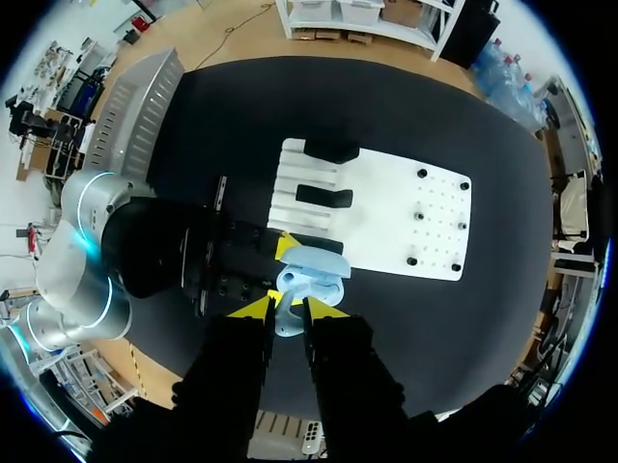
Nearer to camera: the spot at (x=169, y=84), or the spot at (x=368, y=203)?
spot at (x=368, y=203)
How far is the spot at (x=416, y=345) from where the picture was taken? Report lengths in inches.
9.3
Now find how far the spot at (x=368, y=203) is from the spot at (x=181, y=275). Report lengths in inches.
8.9
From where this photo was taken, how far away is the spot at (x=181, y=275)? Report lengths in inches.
6.0
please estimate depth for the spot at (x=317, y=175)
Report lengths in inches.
10.3
